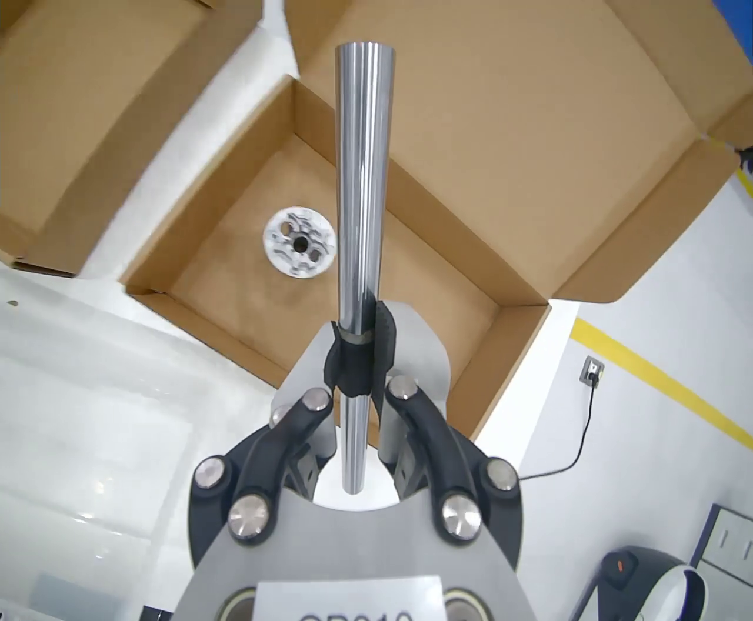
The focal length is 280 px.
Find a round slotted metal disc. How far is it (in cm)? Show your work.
Pixel: (299, 238)
Opposite edges: (300, 206), (300, 278)
Apparent size = 278 − 206 = 72 px
Physical size ≈ 5.9 cm
Depth = focal length × physical size ÷ apparent size = 280 × 5.9 ÷ 72 = 22.9 cm
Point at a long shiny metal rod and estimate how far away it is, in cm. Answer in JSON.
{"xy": [365, 67], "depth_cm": 7.3}
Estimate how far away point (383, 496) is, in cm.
31.0
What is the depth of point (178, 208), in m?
0.19
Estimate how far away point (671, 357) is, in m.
1.16
